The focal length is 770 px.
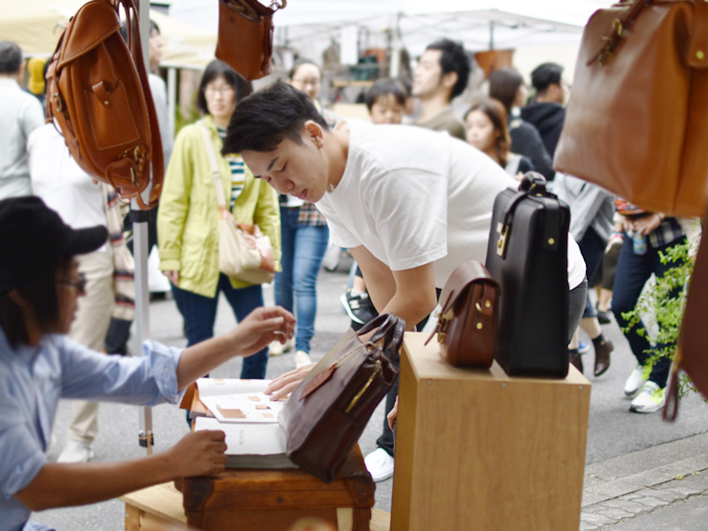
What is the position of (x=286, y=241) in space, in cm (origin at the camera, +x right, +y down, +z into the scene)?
(-43, -15, 489)

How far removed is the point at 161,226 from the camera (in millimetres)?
3797

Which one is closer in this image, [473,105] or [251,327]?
[251,327]

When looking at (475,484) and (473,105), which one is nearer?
(475,484)

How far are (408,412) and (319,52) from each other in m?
10.0

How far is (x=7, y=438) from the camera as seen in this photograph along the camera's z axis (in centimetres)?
139

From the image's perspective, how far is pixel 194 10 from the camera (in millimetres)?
6867

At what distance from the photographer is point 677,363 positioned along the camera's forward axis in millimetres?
1405

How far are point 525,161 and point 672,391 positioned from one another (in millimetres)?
3666

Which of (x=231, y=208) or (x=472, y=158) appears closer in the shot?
(x=472, y=158)

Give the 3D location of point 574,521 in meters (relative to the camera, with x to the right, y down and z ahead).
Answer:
(0.49, 0.57, 1.72)

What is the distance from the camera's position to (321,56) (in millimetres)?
11594

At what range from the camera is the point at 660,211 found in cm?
141

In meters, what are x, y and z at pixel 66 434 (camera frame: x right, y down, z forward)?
(-1.44, 0.84, 3.87)

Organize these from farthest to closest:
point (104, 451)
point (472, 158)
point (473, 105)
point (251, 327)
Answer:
1. point (473, 105)
2. point (104, 451)
3. point (472, 158)
4. point (251, 327)

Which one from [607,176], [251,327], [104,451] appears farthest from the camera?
[104,451]

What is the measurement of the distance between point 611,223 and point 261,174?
311 cm

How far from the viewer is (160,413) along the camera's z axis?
416 cm

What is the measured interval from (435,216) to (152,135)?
88 cm

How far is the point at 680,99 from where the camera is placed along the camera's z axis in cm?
136

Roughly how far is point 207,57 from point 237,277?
532 centimetres

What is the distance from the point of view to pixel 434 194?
207 centimetres

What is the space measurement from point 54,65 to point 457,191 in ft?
3.82
